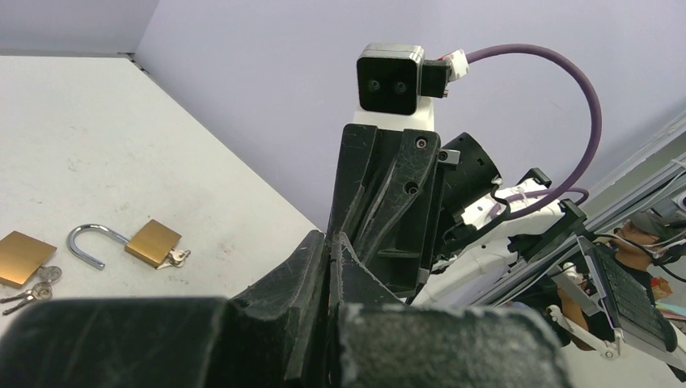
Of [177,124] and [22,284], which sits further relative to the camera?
[177,124]

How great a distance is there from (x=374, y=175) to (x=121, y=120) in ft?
2.041

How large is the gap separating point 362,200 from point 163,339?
0.176m

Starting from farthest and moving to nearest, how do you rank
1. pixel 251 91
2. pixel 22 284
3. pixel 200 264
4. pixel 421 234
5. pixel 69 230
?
pixel 251 91
pixel 200 264
pixel 69 230
pixel 22 284
pixel 421 234

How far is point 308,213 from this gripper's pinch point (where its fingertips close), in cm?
74.3

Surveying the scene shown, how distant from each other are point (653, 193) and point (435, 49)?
506mm

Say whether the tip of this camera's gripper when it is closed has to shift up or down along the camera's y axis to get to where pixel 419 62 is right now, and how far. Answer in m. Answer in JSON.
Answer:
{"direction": "up", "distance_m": 0.104}

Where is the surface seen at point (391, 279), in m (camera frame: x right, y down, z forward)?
(0.029, 0.048, 0.206)

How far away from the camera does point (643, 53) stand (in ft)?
2.127

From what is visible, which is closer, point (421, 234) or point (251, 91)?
point (421, 234)

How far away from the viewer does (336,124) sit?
79.7 cm

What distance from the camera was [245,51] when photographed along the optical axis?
79.3cm

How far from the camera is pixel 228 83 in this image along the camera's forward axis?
0.826 meters

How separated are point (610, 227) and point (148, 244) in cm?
84.3

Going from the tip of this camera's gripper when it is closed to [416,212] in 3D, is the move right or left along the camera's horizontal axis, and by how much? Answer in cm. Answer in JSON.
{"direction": "right", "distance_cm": 5.1}

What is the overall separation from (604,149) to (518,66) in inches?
9.73

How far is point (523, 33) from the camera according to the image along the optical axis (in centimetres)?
67.5

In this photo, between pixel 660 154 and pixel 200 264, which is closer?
pixel 200 264

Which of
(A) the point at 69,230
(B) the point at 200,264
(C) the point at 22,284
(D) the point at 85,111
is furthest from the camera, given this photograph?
(D) the point at 85,111

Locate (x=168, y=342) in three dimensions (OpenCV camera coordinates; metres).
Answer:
(-0.016, 0.013, 0.031)

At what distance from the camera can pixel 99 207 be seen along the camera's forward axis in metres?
0.495

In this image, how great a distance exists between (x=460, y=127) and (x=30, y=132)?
770 millimetres

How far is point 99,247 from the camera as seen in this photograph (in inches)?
17.91

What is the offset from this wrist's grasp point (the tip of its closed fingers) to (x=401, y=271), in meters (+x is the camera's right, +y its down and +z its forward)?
(0.041, 0.026, 0.058)

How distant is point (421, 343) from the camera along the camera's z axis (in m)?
0.031

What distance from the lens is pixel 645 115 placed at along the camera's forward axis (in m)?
0.677

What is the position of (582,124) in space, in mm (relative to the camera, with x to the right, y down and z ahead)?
(500, -154, 716)
